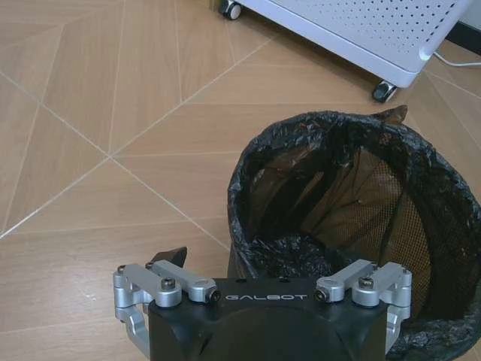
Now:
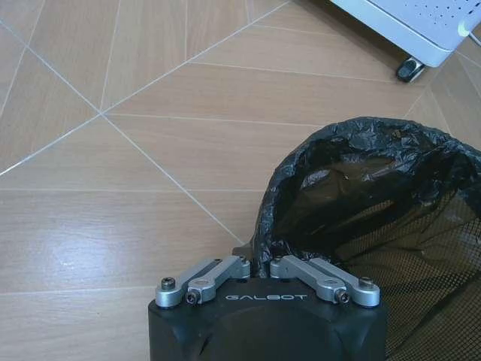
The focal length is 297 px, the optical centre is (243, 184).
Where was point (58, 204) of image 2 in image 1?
[77, 242]
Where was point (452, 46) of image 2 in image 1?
[416, 68]
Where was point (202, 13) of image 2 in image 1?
[192, 59]
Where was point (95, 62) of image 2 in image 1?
[100, 111]
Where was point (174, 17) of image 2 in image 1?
[168, 65]
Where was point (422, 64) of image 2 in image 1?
[393, 86]
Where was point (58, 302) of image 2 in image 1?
[83, 331]
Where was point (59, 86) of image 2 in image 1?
[71, 136]
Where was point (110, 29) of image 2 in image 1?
[112, 81]
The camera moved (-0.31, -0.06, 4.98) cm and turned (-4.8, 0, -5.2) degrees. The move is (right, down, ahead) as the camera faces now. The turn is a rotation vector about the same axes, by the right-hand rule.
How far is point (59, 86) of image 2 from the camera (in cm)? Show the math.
Same point in image 1: (71, 136)
Lens distortion: small
Corrected for the turn = (71, 136) rotated by (4.8, 0, 5.2) degrees = (74, 94)
Parallax in x = 74 - 59 = 15 px
Pixels from centre = 74 - 243 = -169 px
Depth = (focal length * move right - pixels from centre * move ahead) / parallax = (297 * (-0.31) - (-169) * 4.98) / 15 = (-92.07 - (-841.62)) / 15 = 749.55 / 15 = 50.0 cm
